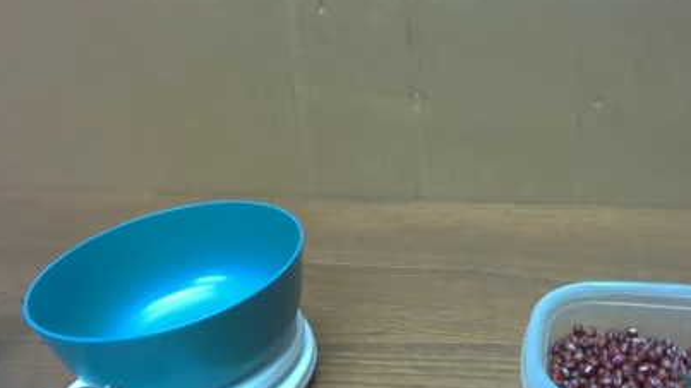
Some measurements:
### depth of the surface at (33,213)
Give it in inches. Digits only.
31

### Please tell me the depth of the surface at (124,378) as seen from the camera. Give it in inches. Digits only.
12

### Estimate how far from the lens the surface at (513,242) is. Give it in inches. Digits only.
21

